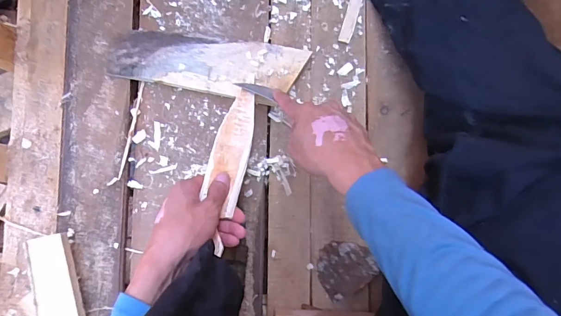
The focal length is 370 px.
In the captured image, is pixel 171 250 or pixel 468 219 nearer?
pixel 171 250

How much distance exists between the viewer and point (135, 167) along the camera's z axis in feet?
1.762

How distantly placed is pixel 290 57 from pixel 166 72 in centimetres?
18.1

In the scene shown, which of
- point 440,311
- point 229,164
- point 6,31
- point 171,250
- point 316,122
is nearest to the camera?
point 440,311

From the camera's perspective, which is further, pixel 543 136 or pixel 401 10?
pixel 401 10

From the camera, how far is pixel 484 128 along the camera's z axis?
427 mm

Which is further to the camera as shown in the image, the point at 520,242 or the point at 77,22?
the point at 77,22

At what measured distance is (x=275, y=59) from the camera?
0.540m

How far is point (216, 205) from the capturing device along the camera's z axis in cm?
41.0

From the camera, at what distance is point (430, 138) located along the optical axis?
49.8 centimetres

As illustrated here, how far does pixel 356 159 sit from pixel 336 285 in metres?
0.249

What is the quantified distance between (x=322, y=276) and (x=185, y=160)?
260 mm

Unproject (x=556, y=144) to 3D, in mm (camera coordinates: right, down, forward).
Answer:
(269, -13, 360)

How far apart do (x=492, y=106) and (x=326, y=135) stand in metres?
0.196

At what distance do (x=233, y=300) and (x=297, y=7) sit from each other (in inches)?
17.07

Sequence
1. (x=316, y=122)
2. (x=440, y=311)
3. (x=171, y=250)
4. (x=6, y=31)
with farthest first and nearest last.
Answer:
(x=6, y=31)
(x=316, y=122)
(x=171, y=250)
(x=440, y=311)

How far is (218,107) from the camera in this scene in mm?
548

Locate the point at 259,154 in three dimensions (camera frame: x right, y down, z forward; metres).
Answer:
(-0.031, -0.005, 0.549)

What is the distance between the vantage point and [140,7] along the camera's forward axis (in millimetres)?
553

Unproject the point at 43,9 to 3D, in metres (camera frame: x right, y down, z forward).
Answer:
(-0.347, -0.217, 0.541)

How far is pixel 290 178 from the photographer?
549 mm

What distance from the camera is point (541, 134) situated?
1.221 ft

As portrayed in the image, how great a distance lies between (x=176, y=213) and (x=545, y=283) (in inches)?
14.52
